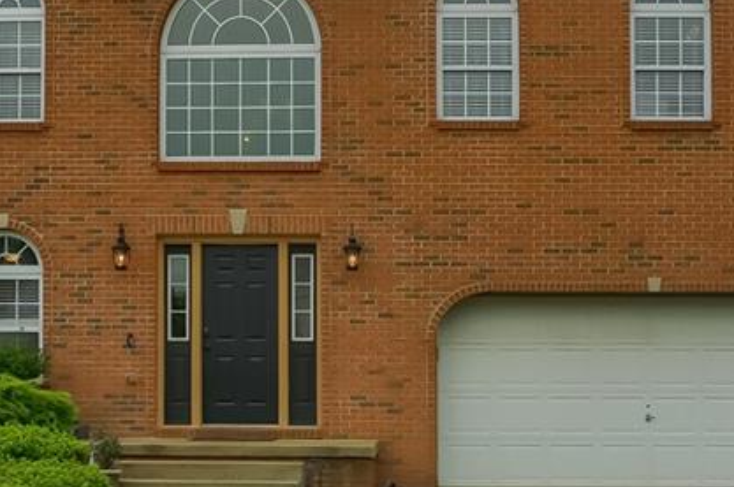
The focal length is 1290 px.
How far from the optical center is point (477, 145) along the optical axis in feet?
48.3

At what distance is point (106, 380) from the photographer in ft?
49.2

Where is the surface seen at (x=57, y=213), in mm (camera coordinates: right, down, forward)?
(-3544, -360, 15077)

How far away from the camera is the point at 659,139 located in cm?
1465

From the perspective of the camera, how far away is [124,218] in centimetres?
1502

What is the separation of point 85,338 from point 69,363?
0.33 meters

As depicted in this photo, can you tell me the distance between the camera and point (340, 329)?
14.8 metres

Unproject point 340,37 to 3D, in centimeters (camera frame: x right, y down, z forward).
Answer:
(-30, -237, 1479)

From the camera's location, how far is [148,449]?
47.2 feet

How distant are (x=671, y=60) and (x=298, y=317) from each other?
5.23m

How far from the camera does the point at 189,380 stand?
15005 mm

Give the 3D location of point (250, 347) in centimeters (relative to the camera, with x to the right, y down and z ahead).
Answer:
(-131, 117, 1497)

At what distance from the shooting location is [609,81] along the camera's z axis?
1467cm

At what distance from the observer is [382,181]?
48.5 feet

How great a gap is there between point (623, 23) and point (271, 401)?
591cm

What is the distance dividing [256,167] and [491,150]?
2.71 m

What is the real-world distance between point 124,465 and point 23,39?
5.05 meters

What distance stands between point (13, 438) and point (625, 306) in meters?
7.14
